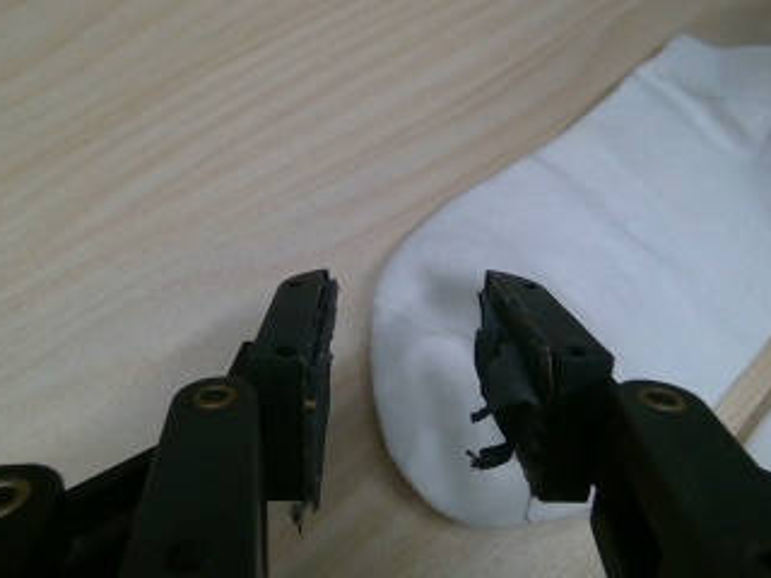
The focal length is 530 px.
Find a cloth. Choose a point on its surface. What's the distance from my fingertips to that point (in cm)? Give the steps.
Where the fingertips would meet: pixel (408, 324), depth ~ 11.4 cm
Cloth: pixel (685, 215), depth ~ 15.4 cm
Forward = object depth - fingertip depth = 15.4 - 11.4 = 4.0 cm
Right of the fingertips ~ 8.6 cm
Down from the fingertips ~ -2.9 cm
Total distance = sqrt(forward**2 + right**2 + down**2) = sqrt(4.0**2 + 8.6**2 + (-2.9)**2) = 9.9 cm
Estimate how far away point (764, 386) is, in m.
0.14
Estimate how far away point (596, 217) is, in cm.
14.9
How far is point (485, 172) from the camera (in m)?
0.15
